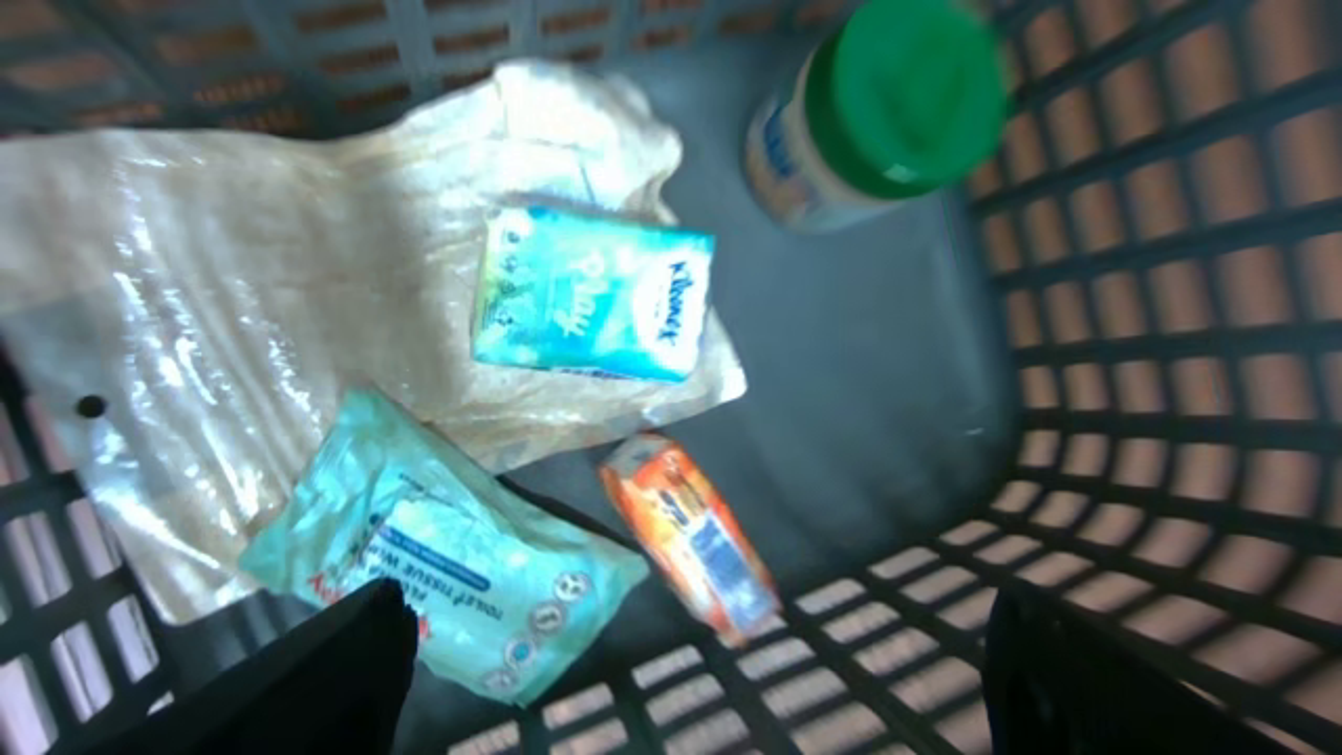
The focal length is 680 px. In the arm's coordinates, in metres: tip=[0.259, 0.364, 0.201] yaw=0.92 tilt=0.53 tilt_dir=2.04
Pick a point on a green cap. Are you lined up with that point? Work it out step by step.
Green cap: at (906, 93)
Where the gripper would land: (555, 466)
Gap right in the image: about 0.105 m
Gap up in the image: about 0.130 m
Image right, in the arm's axes = (cos(yaw), sin(yaw)) = (cos(0.92), sin(0.92)) = (0.606, 0.796)
Image up, in the arm's axes = (-sin(yaw), cos(yaw)) = (-0.796, 0.606)
Move = gap right * image right + gap up * image up = 0.105 * (0.606, 0.796) + 0.130 * (-0.796, 0.606) = (-0.040, 0.162) m
Target = tip + move = (0.259, 0.364) + (-0.040, 0.162) = (0.219, 0.526) m
Length of the move = sqrt((-0.040)^2 + 0.162^2) = 0.167 m
Lined up (within 0.02 m)? 0.167 >= 0.02, so no
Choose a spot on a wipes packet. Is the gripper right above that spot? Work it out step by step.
Wipes packet: at (514, 579)
Where the gripper would land: (555, 466)
Gap right in the image: about -0.016 m
Gap up in the image: about -0.036 m
Image right, in the arm's axes = (cos(yaw), sin(yaw)) = (cos(0.92), sin(0.92)) = (0.606, 0.796)
Image up, in the arm's axes = (-sin(yaw), cos(yaw)) = (-0.796, 0.606)
Move = gap right * image right + gap up * image up = -0.016 * (0.606, 0.796) + (-0.036) * (-0.796, 0.606) = (0.019, -0.035) m
Target = tip + move = (0.259, 0.364) + (0.019, -0.035) = (0.278, 0.329) m
Length of the move = sqrt(0.019^2 + (-0.035)^2) = 0.040 m
Lined up (within 0.02 m)? 0.040 >= 0.02, so no
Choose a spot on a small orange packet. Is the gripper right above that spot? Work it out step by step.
Small orange packet: at (667, 502)
Where the gripper would land: (555, 466)
Gap right in the image: about 0.034 m
Gap up in the image: about -0.007 m
Image right, in the arm's axes = (cos(yaw), sin(yaw)) = (cos(0.92), sin(0.92)) = (0.606, 0.796)
Image up, in the arm's axes = (-sin(yaw), cos(yaw)) = (-0.796, 0.606)
Move = gap right * image right + gap up * image up = 0.034 * (0.606, 0.796) + (-0.007) * (-0.796, 0.606) = (0.026, 0.023) m
Target = tip + move = (0.259, 0.364) + (0.026, 0.023) = (0.285, 0.387) m
Length of the move = sqrt(0.026^2 + 0.023^2) = 0.035 m
Lined up (within 0.02 m)? 0.035 >= 0.02, so no
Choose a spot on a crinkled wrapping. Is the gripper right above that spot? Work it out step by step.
Crinkled wrapping: at (240, 265)
Where the gripper would land: (555, 466)
Gap right in the image: about -0.105 m
Gap up in the image: about 0.071 m
Image right, in the arm's axes = (cos(yaw), sin(yaw)) = (cos(0.92), sin(0.92)) = (0.606, 0.796)
Image up, in the arm's axes = (-sin(yaw), cos(yaw)) = (-0.796, 0.606)
Move = gap right * image right + gap up * image up = -0.105 * (0.606, 0.796) + 0.071 * (-0.796, 0.606) = (-0.120, -0.041) m
Target = tip + move = (0.259, 0.364) + (-0.120, -0.041) = (0.139, 0.323) m
Length of the move = sqrt((-0.120)^2 + (-0.041)^2) = 0.127 m
Lined up (within 0.02 m)? 0.127 >= 0.02, so no
